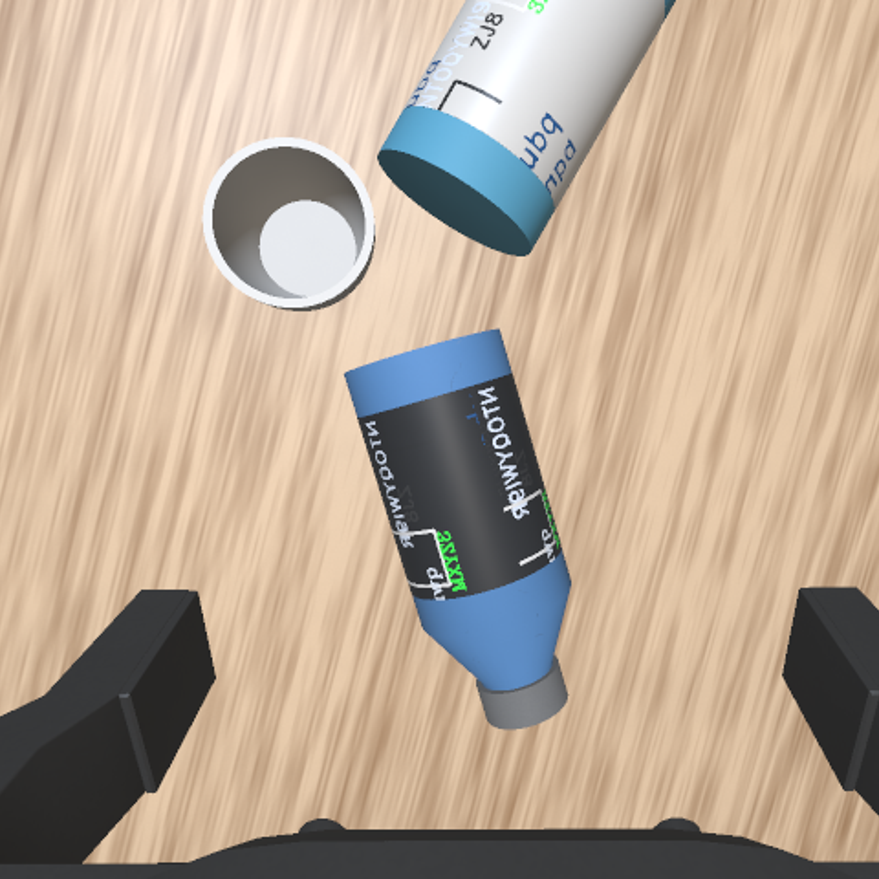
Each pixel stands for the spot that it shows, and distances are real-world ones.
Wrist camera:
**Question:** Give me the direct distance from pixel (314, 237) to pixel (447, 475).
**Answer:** 10cm.

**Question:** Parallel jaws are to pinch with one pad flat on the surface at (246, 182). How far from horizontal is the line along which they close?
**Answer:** 5 degrees.

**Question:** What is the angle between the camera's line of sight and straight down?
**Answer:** 5 degrees.

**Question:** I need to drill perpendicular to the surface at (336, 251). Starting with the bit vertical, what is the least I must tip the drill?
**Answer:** 0 degrees.

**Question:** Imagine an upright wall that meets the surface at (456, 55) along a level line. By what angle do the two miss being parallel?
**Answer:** 46 degrees.

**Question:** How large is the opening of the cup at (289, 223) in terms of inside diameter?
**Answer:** 4cm.

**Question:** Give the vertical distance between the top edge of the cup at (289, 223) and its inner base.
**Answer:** 4cm.

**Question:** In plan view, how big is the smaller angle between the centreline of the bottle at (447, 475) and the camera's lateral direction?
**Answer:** 74 degrees.

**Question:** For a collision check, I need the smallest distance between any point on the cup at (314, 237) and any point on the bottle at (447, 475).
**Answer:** 2cm.

